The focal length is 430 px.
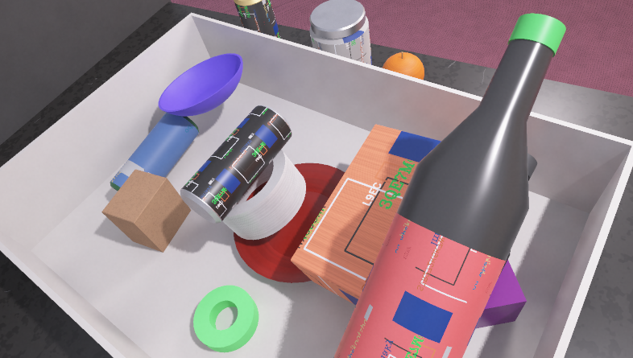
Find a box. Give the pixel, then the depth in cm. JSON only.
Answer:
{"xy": [147, 210], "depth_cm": 50.4}

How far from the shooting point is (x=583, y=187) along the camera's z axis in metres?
0.457

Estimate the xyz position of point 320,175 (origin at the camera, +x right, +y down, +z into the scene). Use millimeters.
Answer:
(5, -4, 561)

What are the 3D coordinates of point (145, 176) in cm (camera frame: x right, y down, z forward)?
(-21.0, -0.3, 52.8)

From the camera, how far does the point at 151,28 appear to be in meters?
0.883

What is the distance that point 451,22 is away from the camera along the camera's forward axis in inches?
77.11

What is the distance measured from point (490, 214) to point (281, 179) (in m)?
0.256

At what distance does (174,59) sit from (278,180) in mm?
324

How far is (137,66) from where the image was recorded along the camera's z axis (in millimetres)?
613

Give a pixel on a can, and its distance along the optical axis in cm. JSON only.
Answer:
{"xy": [237, 164], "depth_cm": 44.0}

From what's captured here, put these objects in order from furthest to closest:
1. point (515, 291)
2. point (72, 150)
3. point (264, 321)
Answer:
point (72, 150) > point (264, 321) > point (515, 291)

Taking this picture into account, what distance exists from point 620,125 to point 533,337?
31.2cm

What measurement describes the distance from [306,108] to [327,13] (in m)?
0.144

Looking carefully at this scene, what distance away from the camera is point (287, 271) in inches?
19.21

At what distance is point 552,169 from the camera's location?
0.464 metres

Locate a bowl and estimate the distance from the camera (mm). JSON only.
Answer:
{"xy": [203, 86], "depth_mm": 636}

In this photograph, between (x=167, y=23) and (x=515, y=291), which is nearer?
(x=515, y=291)

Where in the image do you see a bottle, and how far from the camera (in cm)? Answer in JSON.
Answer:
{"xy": [454, 223], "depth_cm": 25.4}

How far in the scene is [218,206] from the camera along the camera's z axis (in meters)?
0.428

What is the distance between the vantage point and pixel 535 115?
427 millimetres

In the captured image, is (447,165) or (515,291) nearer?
(447,165)
